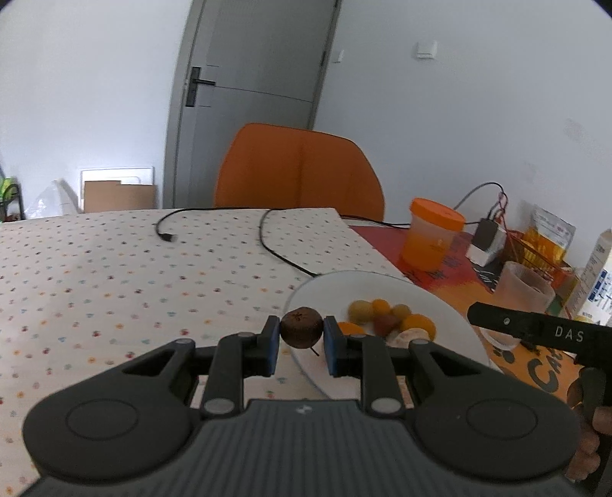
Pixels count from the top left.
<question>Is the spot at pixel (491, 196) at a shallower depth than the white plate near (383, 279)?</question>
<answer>No</answer>
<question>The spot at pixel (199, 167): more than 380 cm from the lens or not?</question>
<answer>No</answer>
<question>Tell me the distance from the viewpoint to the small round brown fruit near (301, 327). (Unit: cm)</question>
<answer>About 13.7 cm</answer>
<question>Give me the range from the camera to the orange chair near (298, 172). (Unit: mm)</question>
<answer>About 756 mm</answer>
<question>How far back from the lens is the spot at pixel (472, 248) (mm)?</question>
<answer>About 567 mm</answer>
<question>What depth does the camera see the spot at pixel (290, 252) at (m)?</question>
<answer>About 0.408 m</answer>
